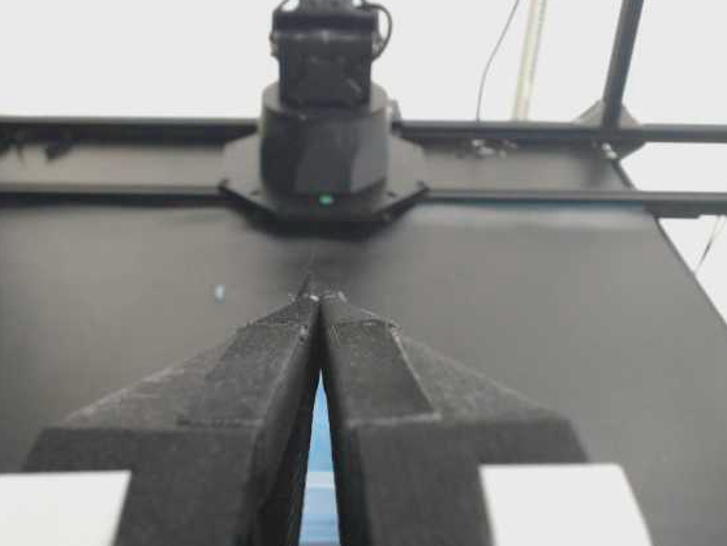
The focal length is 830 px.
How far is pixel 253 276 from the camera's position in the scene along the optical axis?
67.9 cm

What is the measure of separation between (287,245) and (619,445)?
13.12 inches

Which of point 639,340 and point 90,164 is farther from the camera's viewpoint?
point 90,164

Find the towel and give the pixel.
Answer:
[318, 493]

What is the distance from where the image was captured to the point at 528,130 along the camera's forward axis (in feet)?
3.11

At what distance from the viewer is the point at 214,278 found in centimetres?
67.5

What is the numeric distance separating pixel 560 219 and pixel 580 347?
211mm

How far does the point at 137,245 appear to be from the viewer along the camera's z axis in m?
0.72

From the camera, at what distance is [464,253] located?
72.6 centimetres

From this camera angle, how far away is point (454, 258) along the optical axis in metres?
0.72

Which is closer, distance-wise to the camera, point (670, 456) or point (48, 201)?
point (670, 456)

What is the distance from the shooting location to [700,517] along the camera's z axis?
470 millimetres

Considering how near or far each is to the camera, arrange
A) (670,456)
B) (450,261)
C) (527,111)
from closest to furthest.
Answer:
(670,456)
(450,261)
(527,111)

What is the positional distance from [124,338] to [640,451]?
36.0 centimetres

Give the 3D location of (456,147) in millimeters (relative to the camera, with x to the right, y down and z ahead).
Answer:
(104, -140, 936)

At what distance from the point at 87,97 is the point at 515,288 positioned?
811 millimetres

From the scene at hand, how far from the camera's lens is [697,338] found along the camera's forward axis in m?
0.62

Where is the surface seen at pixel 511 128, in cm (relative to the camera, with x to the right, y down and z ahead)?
(16.8, -16.4, 94.8)
